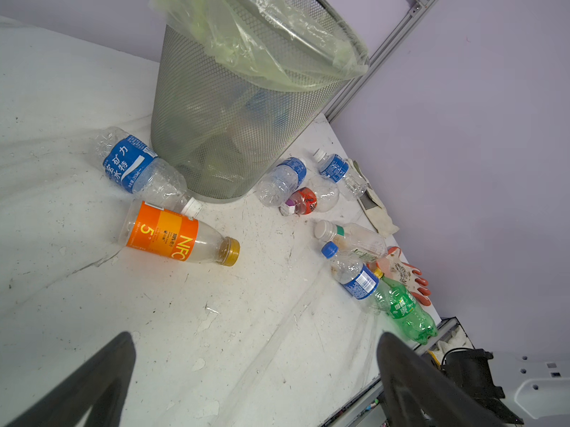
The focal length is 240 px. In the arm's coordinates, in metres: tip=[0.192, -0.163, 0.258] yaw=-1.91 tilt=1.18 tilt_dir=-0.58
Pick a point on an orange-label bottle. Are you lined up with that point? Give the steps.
Orange-label bottle: pixel (163, 233)
Going straight down, the gripper lands at: (145, 386)
Gap right in the image: about -0.026 m (as if seen from straight overhead; perspective puts the point's pixel right of the landing spot)
Gap up in the image: about 0.143 m
Image right, in the arm's axes = (cos(yaw), sin(yaw)) = (cos(-1.91), sin(-1.91)) = (-0.333, -0.943)
Image up, in the arm's axes = (-sin(yaw), cos(yaw)) = (0.943, -0.333)
Move = gap right * image right + gap up * image up = -0.026 * (-0.333, -0.943) + 0.143 * (0.943, -0.333) = (0.144, -0.023) m
Target = tip + move = (0.192, -0.163) + (0.144, -0.023) = (0.336, -0.186) m
Length of the move = sqrt(0.144^2 + (-0.023)^2) = 0.146 m
Lined up (within 0.02 m)? 0.146 >= 0.02, so no
